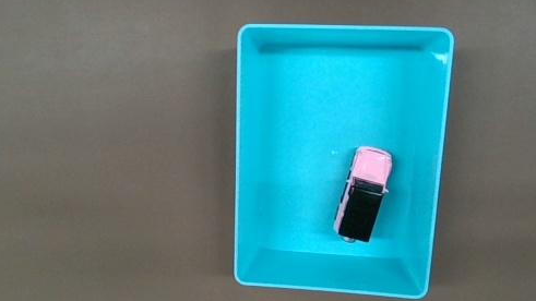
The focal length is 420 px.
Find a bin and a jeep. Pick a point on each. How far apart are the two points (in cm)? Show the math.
Bin: pixel (245, 152), depth ≈ 54.0 cm
Jeep: pixel (365, 193), depth ≈ 54.9 cm
Difference across the image ≈ 16.4 cm
Depth difference = 54.9 - 54.0 = 0.9 cm
Total distance = √(difference across the image² + depth difference²) = √(16.4² + 0.9²) = 16.4 cm
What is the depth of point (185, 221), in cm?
64.2
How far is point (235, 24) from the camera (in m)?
0.583
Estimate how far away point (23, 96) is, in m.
0.636
